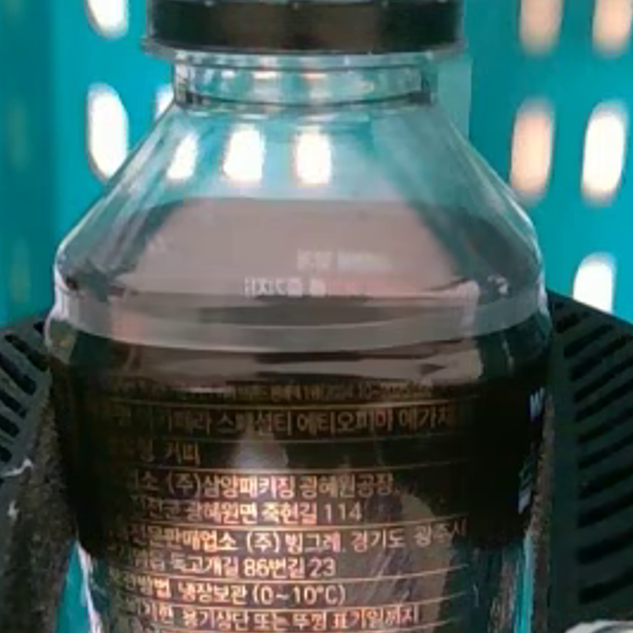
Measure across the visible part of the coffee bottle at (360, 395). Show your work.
Physical size ≈ 5.7 cm
Edge pixels: (58, 395), (548, 395)
Apparent size = 548 − 58 = 490 px
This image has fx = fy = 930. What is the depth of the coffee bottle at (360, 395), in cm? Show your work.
Depth = focal length × physical size / apparent size = 930 × 5.7 / 490 = 10.8 cm
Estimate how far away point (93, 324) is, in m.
0.102
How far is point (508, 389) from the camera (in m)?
0.105
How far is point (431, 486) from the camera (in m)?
0.102
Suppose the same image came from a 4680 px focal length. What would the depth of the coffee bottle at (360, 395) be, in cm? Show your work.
Depth = focal length × physical size / apparent size = 4680 × 5.7 / 490 = 54.4 cm
